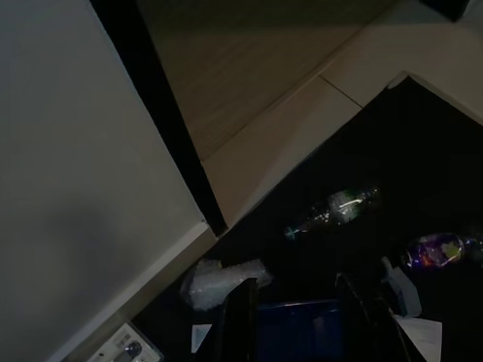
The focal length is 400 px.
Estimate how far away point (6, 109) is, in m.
0.284
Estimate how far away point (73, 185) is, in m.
0.388
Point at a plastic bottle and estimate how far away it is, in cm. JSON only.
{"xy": [347, 204], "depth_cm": 69.7}
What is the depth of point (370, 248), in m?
0.707
